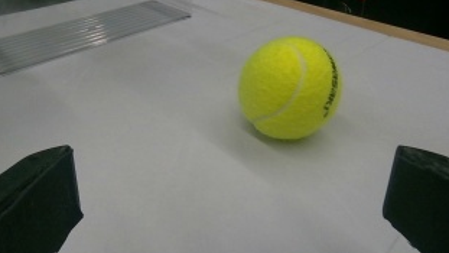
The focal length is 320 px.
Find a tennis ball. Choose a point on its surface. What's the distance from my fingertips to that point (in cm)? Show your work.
Where the fingertips would meet: at (229, 165), depth ≈ 11.2 cm
Tennis ball: at (290, 77), depth ≈ 17.8 cm
Forward = object depth - fingertip depth = 17.8 - 11.2 = 6.6 cm
Right of the fingertips ≈ 4.0 cm
Down from the fingertips ≈ -4.6 cm
Total distance = √(forward² + right² + down²) = √(6.6² + 4.0² + (-4.6)²) = 9.0 cm
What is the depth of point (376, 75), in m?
0.292
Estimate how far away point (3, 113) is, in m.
0.244
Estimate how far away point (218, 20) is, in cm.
40.0
